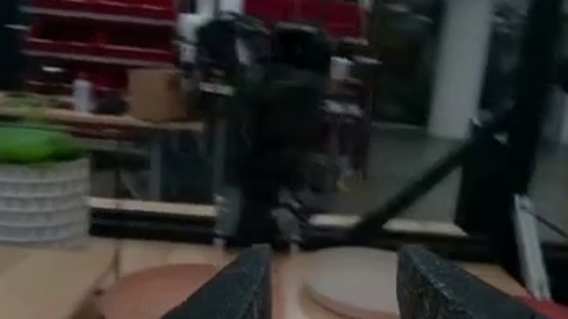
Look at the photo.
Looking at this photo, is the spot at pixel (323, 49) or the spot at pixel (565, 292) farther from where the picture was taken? the spot at pixel (565, 292)
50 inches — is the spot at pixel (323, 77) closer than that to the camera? yes
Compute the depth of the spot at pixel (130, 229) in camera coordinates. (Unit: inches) approx. 29.2 inches
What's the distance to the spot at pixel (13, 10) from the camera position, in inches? approx. 146.3 inches
